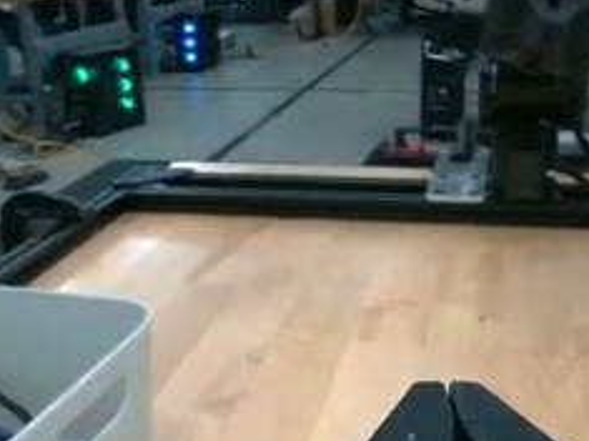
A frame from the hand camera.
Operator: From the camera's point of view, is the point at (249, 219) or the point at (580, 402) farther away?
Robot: the point at (249, 219)
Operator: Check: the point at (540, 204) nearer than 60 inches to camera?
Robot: yes
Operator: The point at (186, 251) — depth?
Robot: 26.7 inches
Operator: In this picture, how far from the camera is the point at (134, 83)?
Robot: 195.4 inches
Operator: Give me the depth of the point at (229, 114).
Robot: 202.9 inches
